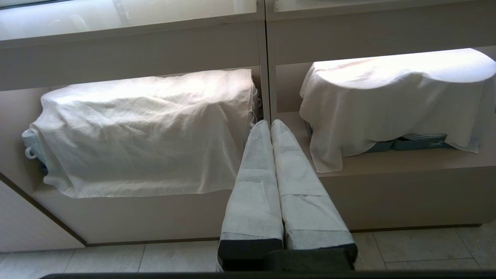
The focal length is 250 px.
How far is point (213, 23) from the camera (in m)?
0.473
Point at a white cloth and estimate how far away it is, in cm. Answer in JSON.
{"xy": [140, 136], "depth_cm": 81.3}
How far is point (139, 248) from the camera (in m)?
1.133
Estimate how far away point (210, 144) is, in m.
0.803
